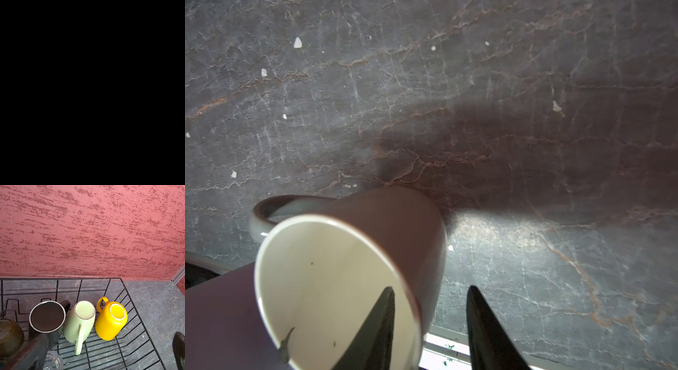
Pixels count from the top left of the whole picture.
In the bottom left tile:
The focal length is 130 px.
Which way is the black mug located at x=47, y=316 from the gripper, left or right? left
Is the yellow mug located at x=111, y=320 less than 10 centimetres away from the gripper tips or not? Write 1 for yes and 0 for no. 0
I want to know the distance between the gripper fingertips and the amber tumbler located at x=4, y=337. I need it in centimetres. No need to be exact. 28
Report fingertip-to-pale green mug located at x=81, y=322 range. I need it in centimetres. No need to be exact. 25
Report the distance the black mug located at x=47, y=316 lies ahead of the fingertips along the gripper's heading. I need it in centimetres. No need to be exact. 16
